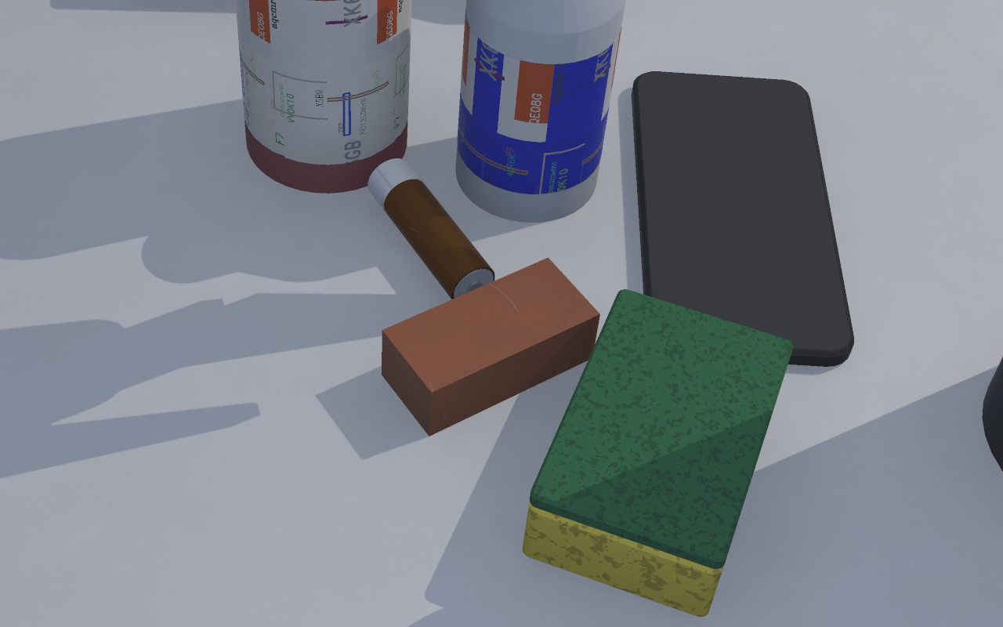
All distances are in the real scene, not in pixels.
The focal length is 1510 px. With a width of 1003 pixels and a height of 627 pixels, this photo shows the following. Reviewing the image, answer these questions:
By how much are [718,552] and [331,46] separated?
0.224m

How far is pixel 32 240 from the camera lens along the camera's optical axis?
1.830 feet

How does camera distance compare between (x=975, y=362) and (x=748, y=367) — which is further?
(x=975, y=362)

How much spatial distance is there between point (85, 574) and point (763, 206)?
11.27 inches

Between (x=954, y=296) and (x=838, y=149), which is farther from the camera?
(x=838, y=149)

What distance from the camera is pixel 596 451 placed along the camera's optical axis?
0.467 m

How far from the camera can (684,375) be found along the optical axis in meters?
0.491

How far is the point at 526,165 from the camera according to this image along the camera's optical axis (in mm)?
561

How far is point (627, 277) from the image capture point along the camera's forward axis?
56.6cm

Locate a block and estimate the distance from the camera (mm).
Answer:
(488, 345), 508 mm

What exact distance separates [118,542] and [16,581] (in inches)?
1.27

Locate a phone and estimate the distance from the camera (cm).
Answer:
[739,208], 58.4 cm

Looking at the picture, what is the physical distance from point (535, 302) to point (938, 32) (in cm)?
27.5

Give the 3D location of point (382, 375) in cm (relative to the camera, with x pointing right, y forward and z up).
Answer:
(-4.2, 52.6, -2.2)

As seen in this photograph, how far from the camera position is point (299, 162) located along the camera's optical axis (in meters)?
0.575

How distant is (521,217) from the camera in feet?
1.905

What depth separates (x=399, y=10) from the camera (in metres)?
0.541

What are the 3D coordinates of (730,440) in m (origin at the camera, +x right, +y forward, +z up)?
(0.072, 0.474, -0.040)

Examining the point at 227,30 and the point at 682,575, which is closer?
the point at 682,575
